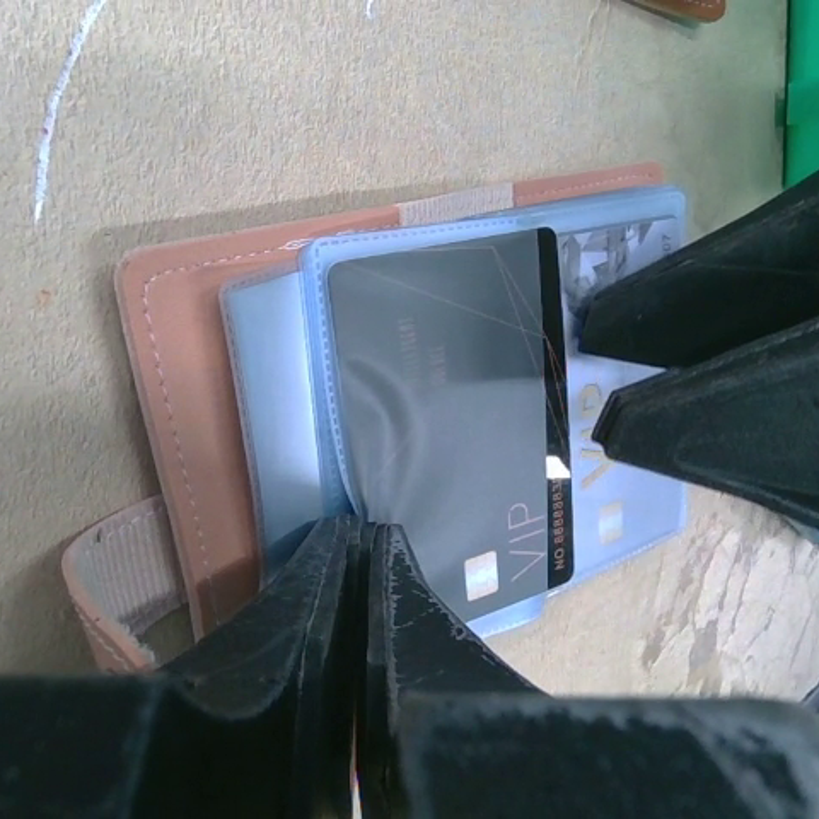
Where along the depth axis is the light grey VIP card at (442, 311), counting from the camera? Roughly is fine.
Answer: 15cm
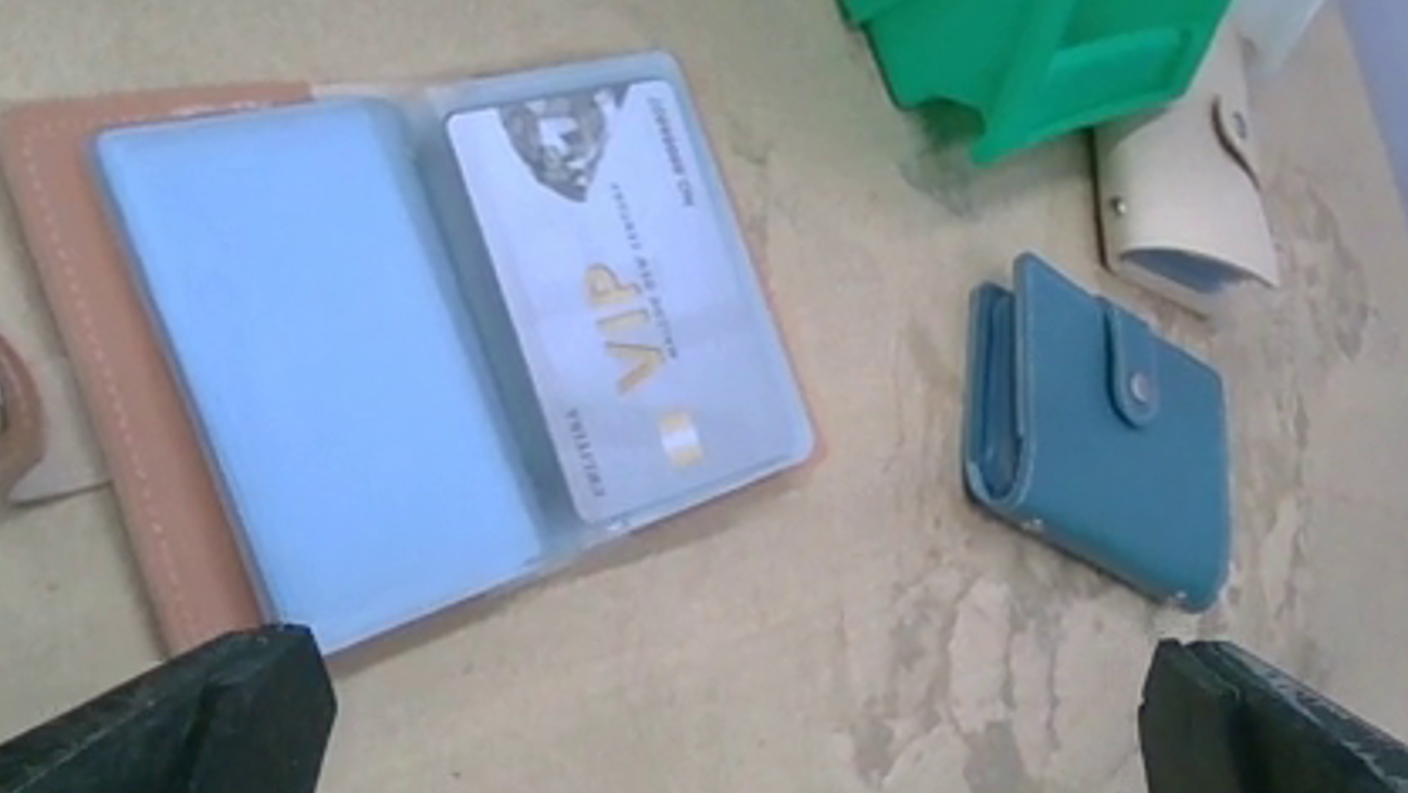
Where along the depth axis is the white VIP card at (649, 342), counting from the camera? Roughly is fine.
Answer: 30cm
